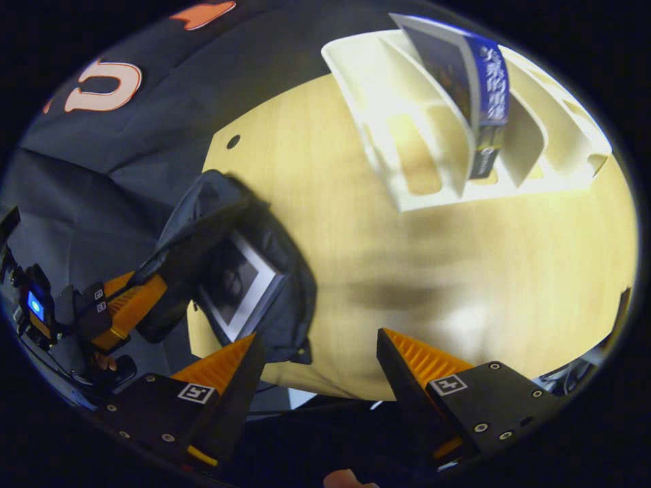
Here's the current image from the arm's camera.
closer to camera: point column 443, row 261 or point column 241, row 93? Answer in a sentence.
In the depth comparison of point column 443, row 261 and point column 241, row 93, the closer one is point column 443, row 261.
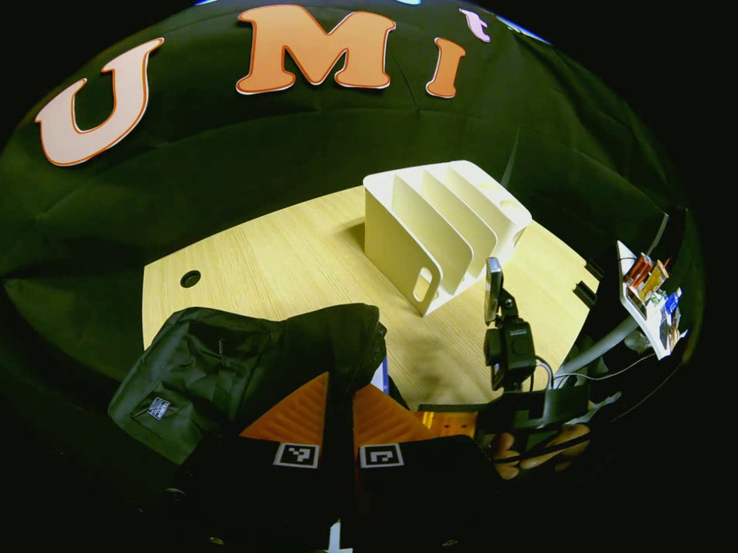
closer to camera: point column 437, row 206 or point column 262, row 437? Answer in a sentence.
In the depth comparison of point column 437, row 206 and point column 262, row 437, the closer one is point column 262, row 437.
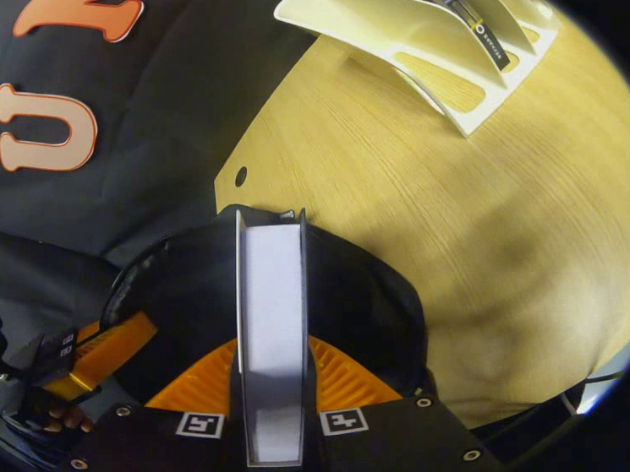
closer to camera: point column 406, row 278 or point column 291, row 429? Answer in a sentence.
In the depth comparison of point column 406, row 278 and point column 291, row 429, the closer one is point column 291, row 429.
